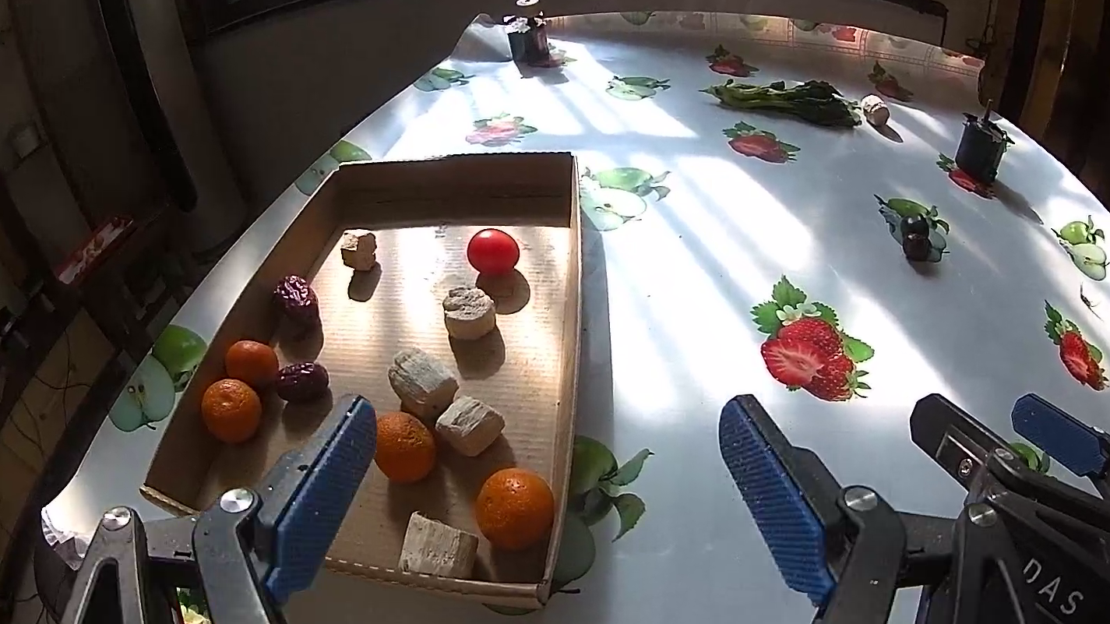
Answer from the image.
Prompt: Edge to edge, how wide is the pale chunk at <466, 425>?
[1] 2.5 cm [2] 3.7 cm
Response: [1]

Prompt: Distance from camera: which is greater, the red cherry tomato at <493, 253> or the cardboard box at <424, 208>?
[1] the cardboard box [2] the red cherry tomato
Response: [1]

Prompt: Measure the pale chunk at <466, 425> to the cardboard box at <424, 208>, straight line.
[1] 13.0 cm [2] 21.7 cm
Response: [2]

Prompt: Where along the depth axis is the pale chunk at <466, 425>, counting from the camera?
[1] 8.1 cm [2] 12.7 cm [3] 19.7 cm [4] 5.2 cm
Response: [3]

